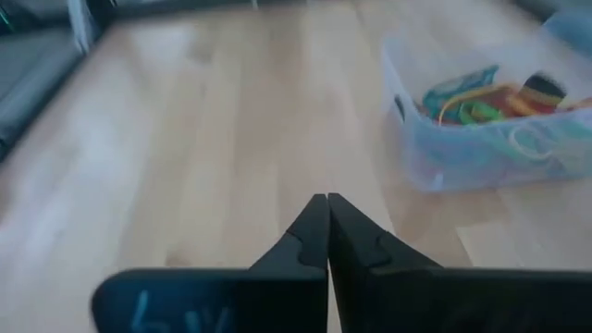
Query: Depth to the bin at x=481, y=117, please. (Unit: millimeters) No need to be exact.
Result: 260 mm
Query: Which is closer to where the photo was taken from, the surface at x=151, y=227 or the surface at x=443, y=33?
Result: the surface at x=151, y=227
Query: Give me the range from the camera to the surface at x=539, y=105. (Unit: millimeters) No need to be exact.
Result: 255 mm
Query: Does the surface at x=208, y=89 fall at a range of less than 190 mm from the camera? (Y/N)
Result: N
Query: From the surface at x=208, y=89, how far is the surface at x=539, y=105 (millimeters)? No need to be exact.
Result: 365 mm
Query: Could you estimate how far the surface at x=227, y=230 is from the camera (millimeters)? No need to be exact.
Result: 257 mm
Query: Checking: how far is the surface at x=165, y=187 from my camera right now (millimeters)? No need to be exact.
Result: 298 mm
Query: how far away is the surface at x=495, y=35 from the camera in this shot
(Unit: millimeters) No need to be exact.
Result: 419 mm
